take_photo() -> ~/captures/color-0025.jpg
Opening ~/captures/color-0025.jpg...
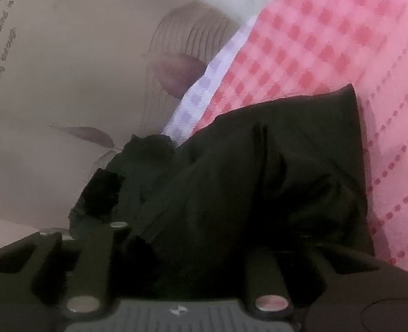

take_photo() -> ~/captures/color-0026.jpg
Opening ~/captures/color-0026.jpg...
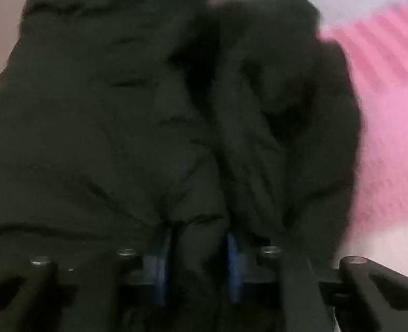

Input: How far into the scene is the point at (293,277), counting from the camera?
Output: 8.2cm
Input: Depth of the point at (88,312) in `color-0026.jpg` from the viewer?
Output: 6.7cm
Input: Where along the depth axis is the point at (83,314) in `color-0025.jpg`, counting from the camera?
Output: 5.3cm
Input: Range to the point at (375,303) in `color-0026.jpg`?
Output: 6.8cm
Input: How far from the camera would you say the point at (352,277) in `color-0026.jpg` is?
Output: 8.0cm
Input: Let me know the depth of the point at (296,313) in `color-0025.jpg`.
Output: 5.8cm
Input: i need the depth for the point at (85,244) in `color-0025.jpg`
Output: 8.2cm
